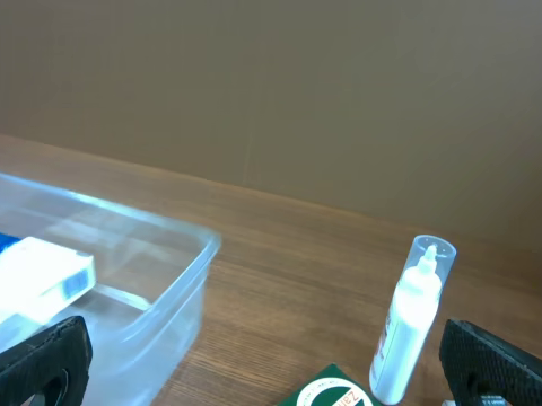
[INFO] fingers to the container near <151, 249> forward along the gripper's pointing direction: 8.4 in.
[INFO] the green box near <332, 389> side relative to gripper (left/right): Right.
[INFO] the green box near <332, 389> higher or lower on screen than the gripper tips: Lower.
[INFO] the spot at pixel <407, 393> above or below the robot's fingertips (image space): Below.
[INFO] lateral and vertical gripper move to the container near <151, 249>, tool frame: 4.5 in to the left, 4.2 in down.
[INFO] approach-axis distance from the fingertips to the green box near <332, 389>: 4.6 in.
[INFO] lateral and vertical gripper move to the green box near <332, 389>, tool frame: 1.6 in to the right, 6.6 in down.
